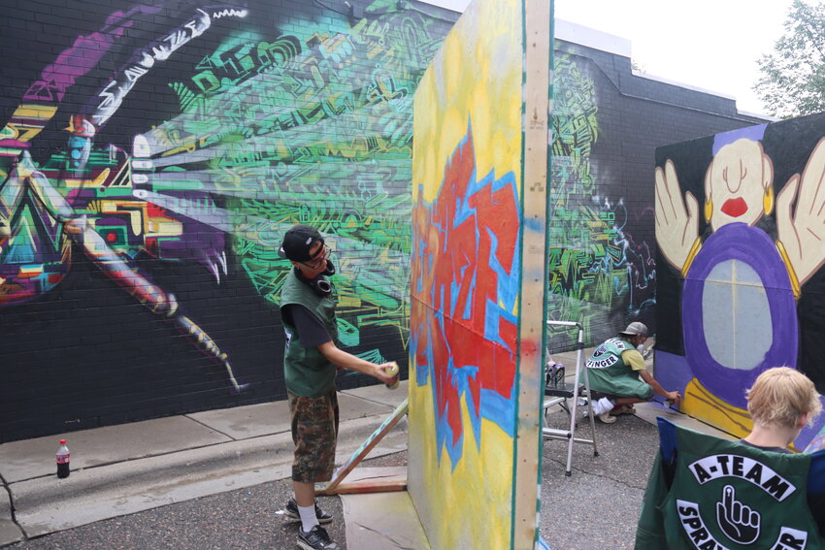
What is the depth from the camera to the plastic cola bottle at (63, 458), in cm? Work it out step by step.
Edges: (63, 438), (63, 478)
True span parallel to the image plane ≈ 29.4 cm
Span in pixels = 478 - 438 = 40 px
Focal length ≈ 630 px
Depth = focal length × true span / span in pixels = 630 × 29.4 / 40 = 463.1 cm
